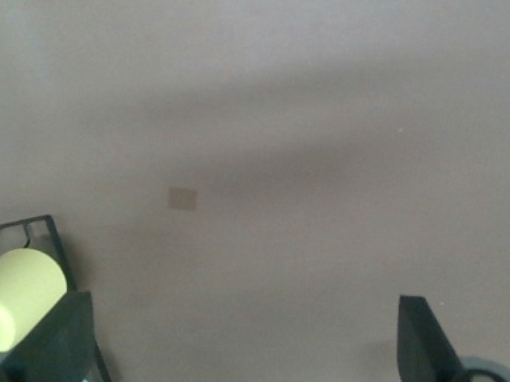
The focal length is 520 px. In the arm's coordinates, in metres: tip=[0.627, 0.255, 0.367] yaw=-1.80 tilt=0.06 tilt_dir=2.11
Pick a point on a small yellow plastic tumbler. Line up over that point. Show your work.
Small yellow plastic tumbler: at (23, 283)
Where the gripper would land: (285, 119)
Error right in the image ≈ -0.229 m
Error up in the image ≈ -0.128 m
Image right, in the arm's axes = (cos(yaw), sin(yaw)) = (cos(-1.80), sin(-1.80)) = (-0.227, -0.974)
Image up, in the arm's axes = (-sin(yaw), cos(yaw)) = (0.974, -0.227)
Move = error right * image right + error up * image up = -0.229 * (-0.227, -0.974) + (-0.128) * (0.974, -0.227) = (-0.073, 0.252) m
Target = tip + move = (0.627, 0.255) + (-0.073, 0.252) = (0.554, 0.507) m
Length of the move = sqrt((-0.073)^2 + 0.252^2) = 0.262 m
Lined up to begin with (within 0.02 m)? 0.262 >= 0.02, so no
